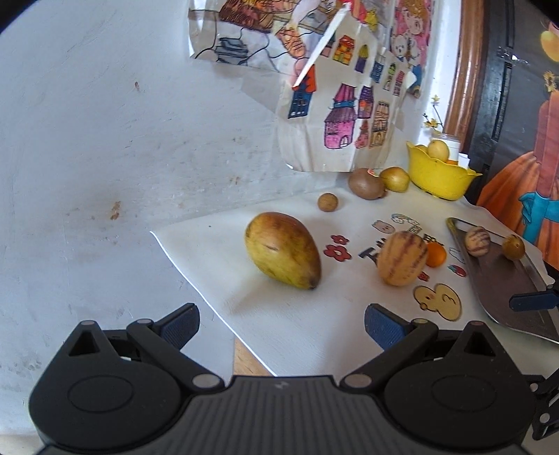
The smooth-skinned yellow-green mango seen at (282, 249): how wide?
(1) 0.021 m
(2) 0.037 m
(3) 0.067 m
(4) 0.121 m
3

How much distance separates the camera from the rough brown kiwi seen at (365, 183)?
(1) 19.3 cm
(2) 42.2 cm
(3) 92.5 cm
2

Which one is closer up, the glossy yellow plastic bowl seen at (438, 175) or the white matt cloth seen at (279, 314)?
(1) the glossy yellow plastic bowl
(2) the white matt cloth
2

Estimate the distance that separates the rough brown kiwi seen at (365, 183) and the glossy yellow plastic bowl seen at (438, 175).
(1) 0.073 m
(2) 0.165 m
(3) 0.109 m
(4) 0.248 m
4

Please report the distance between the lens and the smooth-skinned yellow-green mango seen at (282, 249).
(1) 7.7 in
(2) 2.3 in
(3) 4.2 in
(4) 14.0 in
1

